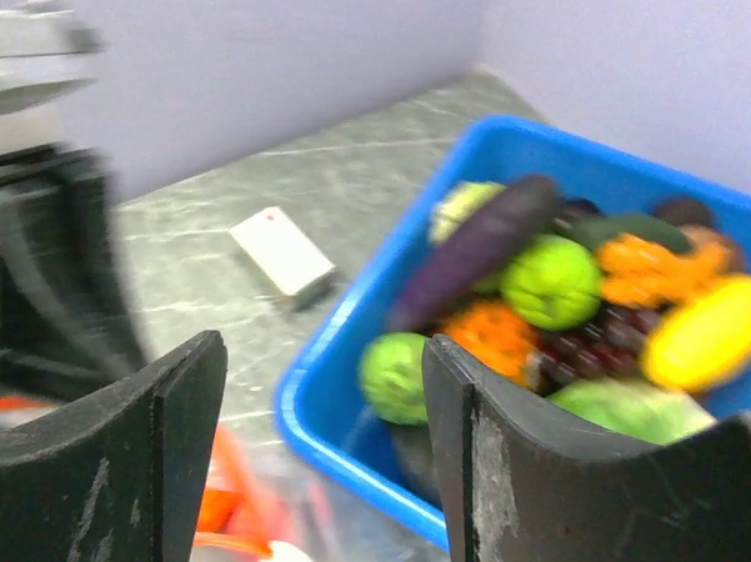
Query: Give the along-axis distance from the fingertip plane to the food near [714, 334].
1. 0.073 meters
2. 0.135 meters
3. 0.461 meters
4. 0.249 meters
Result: 2
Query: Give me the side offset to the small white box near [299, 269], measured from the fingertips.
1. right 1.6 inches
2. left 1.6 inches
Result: 2
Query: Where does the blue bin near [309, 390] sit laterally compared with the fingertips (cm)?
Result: Left 2.0 centimeters.
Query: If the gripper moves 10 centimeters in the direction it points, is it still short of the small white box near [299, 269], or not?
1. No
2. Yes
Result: 2
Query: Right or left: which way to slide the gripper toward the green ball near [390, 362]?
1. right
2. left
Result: 1
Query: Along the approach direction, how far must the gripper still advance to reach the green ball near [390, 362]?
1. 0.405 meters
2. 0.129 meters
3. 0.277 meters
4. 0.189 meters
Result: 2
